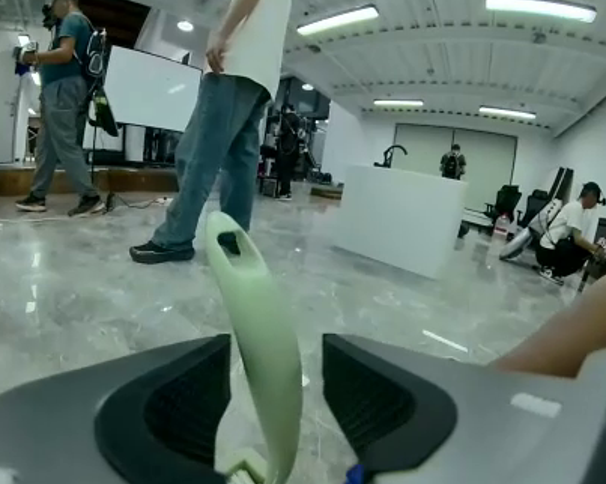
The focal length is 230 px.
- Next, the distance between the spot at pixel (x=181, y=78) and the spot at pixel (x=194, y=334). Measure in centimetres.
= 296.1
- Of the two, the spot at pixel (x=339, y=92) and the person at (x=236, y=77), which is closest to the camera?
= person at (x=236, y=77)
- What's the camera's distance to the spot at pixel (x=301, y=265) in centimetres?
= 112.9
